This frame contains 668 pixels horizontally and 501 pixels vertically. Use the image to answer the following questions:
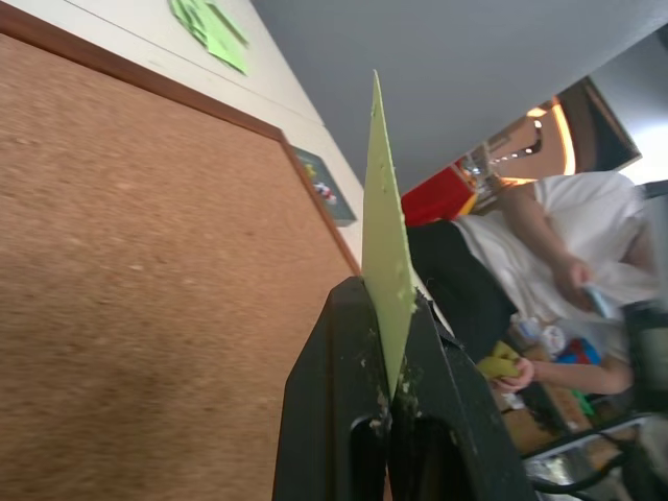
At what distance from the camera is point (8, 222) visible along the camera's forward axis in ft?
0.406

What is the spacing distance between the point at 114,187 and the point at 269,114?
0.309 metres

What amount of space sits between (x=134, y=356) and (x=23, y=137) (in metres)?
0.088

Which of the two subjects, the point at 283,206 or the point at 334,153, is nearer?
the point at 283,206

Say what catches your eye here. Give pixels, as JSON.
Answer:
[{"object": "white shirt", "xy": [592, 209]}, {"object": "slip", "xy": [386, 252]}]

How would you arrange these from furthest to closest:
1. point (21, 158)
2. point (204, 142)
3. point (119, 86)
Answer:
point (204, 142)
point (119, 86)
point (21, 158)

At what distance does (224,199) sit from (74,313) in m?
0.128

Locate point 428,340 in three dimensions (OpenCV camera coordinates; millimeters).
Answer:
(16, 14, 69)

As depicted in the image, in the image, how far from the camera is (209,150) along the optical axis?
0.258 meters

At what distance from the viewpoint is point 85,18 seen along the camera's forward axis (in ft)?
0.787

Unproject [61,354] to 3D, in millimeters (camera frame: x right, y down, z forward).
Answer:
(-78, 29, 116)

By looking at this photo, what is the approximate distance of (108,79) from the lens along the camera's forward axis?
0.677 ft

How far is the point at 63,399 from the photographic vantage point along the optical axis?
11.1cm

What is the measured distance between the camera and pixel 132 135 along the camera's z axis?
7.82 inches

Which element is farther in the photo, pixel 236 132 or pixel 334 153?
pixel 334 153

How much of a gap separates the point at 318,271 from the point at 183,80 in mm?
178

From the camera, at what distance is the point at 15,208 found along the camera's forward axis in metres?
0.128

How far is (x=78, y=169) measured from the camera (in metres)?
0.158
